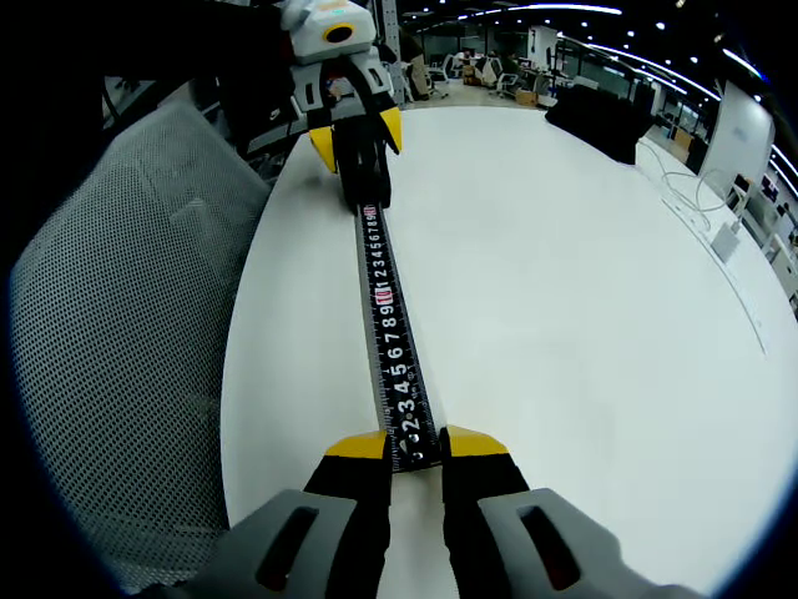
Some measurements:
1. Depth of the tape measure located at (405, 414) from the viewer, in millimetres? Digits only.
124
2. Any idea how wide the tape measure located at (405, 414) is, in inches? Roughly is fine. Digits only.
1
